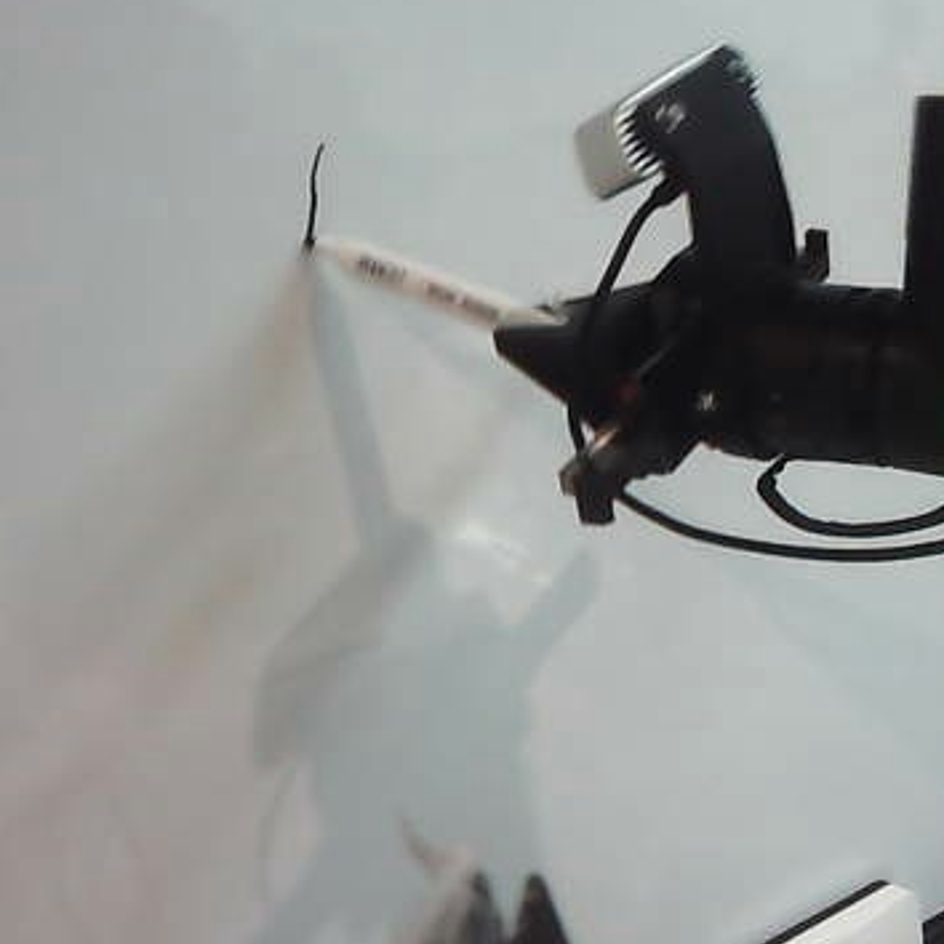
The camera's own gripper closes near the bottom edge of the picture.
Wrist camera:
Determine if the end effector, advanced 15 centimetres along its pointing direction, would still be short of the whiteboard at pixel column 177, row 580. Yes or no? yes
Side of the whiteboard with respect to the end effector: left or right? left
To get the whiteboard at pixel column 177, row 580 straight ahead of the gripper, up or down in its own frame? down
